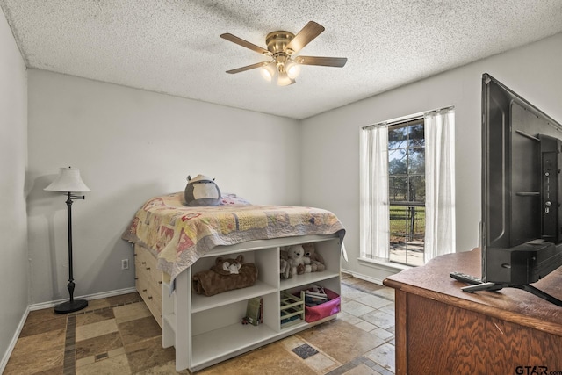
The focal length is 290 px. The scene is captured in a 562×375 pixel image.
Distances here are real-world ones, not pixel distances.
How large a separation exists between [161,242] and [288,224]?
3.30ft

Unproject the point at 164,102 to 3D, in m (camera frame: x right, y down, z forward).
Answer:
(-1.47, -1.08, 3.64)

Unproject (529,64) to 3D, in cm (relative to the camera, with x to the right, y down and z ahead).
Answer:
(210, -104, 244)

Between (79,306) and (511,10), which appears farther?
(79,306)

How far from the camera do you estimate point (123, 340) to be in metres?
2.26

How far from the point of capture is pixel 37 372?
6.12 ft

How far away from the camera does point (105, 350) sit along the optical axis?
2.11m

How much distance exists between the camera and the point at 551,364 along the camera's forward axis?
0.68 meters

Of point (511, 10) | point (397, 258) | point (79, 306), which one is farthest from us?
point (397, 258)

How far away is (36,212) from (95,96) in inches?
53.7

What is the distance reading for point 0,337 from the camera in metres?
1.87

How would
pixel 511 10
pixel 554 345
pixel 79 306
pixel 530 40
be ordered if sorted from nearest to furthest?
pixel 554 345
pixel 511 10
pixel 530 40
pixel 79 306

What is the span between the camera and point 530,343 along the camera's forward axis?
710 mm

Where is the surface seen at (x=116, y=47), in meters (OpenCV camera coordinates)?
(-1.44, -1.22, 2.52)

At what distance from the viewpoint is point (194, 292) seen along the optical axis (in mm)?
2170

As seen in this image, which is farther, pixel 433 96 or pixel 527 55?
pixel 433 96

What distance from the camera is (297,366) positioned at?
6.29 feet

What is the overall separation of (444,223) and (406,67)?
165cm

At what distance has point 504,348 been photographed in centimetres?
75

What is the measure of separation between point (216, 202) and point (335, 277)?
1.53 metres

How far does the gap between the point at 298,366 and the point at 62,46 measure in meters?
3.20

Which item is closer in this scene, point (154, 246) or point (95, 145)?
point (154, 246)

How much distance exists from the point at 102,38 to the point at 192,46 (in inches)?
28.2
